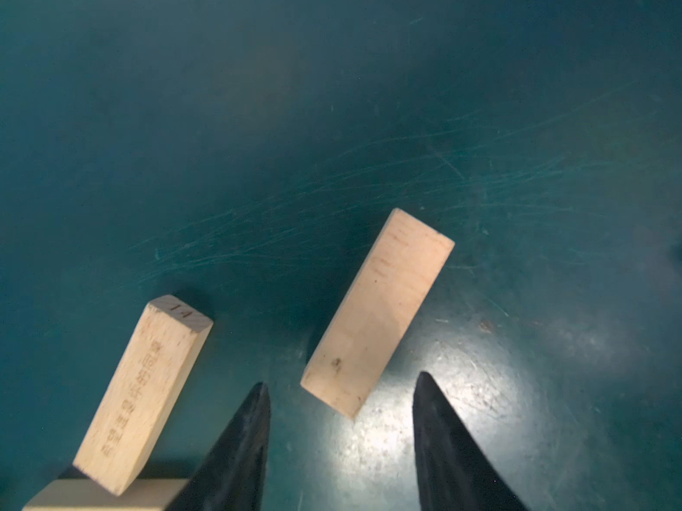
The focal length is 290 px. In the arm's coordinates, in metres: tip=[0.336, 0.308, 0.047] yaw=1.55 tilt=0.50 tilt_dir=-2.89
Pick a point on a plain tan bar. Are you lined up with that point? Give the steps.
Plain tan bar: pixel (379, 310)
Going straight down, the gripper lands at: (331, 370)
Gap right in the picture ≈ 0.018 m
Gap up in the picture ≈ 0.022 m
Picture right, in the arm's axes = (cos(yaw), sin(yaw)) = (cos(1.55), sin(1.55)) = (0.021, 1.000)
Picture up, in the arm's axes = (-sin(yaw), cos(yaw)) = (-1.000, 0.021)
Move = gap right × picture right + gap up × picture up = 0.018 × (0.021, 1.000) + 0.022 × (-1.000, 0.021) = (-0.022, 0.018) m
Goal = tip + move = (0.336, 0.308) + (-0.022, 0.018) = (0.314, 0.326) m
Distance to move = √((-0.022)² + 0.018²) = 0.028 m
Lined up (within 0.02 m)? 0.028 ≥ 0.02, so no
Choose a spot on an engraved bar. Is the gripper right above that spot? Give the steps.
Engraved bar: pixel (144, 397)
Going straight down, the gripper lands at: (331, 370)
Gap right in the picture ≈ -0.079 m
Gap up in the picture ≈ -0.014 m
Picture right, in the arm's axes = (cos(yaw), sin(yaw)) = (cos(1.55), sin(1.55)) = (0.021, 1.000)
Picture up, in the arm's axes = (-sin(yaw), cos(yaw)) = (-1.000, 0.021)
Move = gap right × picture right + gap up × picture up = -0.079 × (0.021, 1.000) + (-0.014) × (-1.000, 0.021) = (0.012, -0.079) m
Goal = tip + move = (0.336, 0.308) + (0.012, -0.079) = (0.348, 0.229) m
Distance to move = √(0.012² + (-0.079)²) = 0.080 m
Lined up (within 0.02 m)? 0.080 ≥ 0.02, so no
